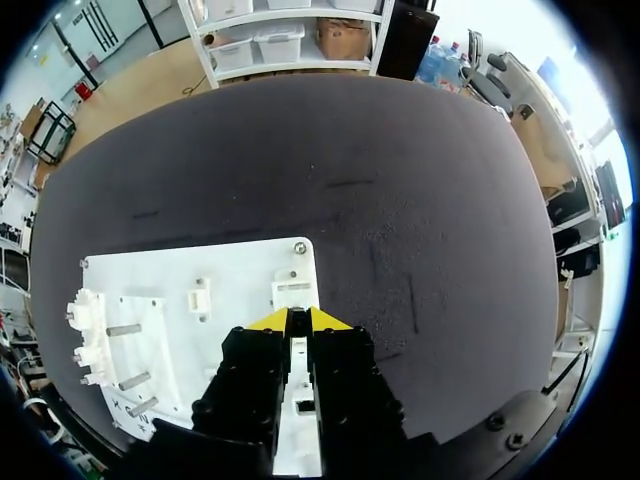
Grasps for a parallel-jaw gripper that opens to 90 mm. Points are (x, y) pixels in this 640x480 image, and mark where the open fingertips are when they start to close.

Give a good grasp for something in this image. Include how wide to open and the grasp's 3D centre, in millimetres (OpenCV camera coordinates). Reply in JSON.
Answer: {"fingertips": [[183, 297], [218, 298]], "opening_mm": 34, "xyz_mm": [-87, 52, 149]}

